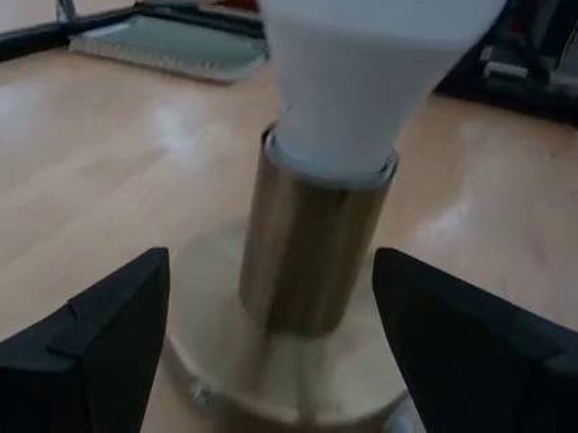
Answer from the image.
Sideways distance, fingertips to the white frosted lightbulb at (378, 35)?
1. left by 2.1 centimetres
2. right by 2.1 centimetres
2

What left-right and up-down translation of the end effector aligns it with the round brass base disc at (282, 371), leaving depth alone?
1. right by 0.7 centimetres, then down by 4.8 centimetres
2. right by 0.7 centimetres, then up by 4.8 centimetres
1

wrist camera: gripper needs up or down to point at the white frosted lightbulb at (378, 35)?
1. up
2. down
1

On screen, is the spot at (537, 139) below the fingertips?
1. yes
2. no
2

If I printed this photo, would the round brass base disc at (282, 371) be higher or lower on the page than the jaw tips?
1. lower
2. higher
1

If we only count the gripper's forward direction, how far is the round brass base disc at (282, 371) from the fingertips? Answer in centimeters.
1.7 centimetres

